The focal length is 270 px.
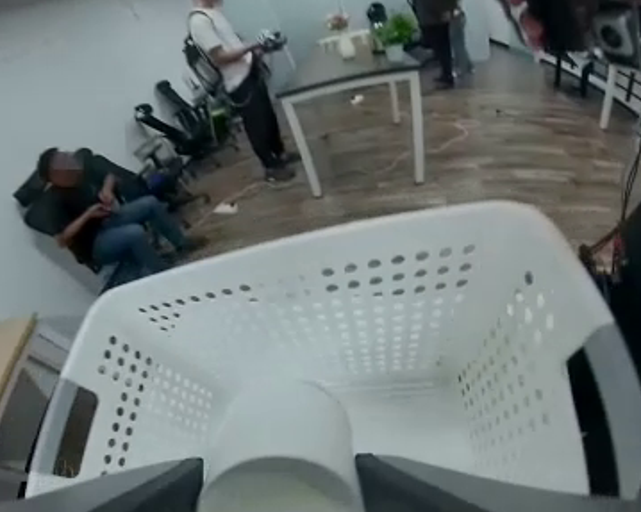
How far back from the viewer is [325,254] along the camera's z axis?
178 millimetres

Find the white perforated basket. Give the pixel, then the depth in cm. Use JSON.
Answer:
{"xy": [411, 239], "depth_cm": 17.1}

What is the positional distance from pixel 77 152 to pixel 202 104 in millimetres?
1932

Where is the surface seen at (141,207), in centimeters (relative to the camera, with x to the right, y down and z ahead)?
(-124.5, -40.6, 172.5)

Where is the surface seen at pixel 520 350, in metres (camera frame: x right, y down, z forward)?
(0.146, 0.058, 0.169)

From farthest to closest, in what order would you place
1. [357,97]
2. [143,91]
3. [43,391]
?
[357,97], [143,91], [43,391]

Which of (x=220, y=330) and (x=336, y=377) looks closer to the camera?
(x=220, y=330)

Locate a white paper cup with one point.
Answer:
[283, 498]

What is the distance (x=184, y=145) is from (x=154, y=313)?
11.082ft

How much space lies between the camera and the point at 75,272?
1713 mm

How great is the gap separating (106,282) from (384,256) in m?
2.65

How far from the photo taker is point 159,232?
1910 mm

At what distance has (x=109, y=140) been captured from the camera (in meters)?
2.28

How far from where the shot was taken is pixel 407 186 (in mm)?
1935

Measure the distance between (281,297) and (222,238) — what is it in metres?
1.99

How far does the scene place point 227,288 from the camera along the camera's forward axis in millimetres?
199

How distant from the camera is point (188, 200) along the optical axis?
2.62 meters

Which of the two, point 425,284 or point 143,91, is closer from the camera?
point 425,284

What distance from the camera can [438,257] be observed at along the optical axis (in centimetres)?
17.8
